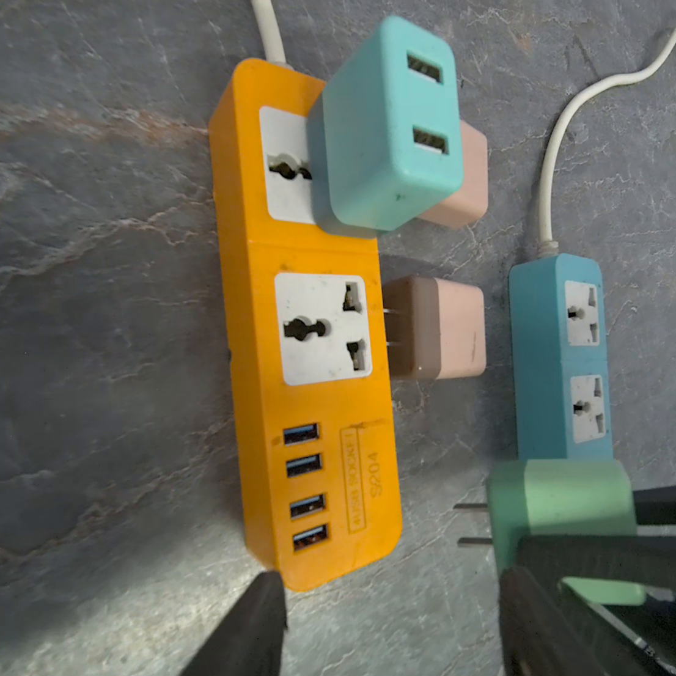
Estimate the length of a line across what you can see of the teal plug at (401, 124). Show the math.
Physical span ≈ 4.0 cm
Edge pixels: (323, 117), (460, 130)
Apparent span = √((460 − 323)² + (130 − 117)²) = 138 px
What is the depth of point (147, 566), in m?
0.13
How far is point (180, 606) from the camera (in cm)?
13.7
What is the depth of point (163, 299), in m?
0.14
